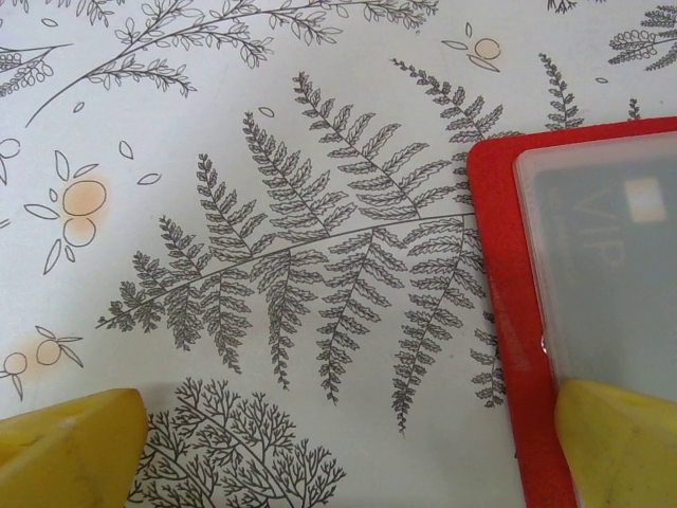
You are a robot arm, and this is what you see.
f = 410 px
- Of the spot at (222,321) and the spot at (191,25), which lies nearer to the camera? Return JSON.
- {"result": "spot at (222,321)"}
- does the spot at (582,407) sit closer to the lens than the spot at (535,67) does
Return JSON.
- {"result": true}
- How far off is the spot at (309,209) from whoever took this picture (centimetres)? Return JSON.
- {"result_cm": 11}
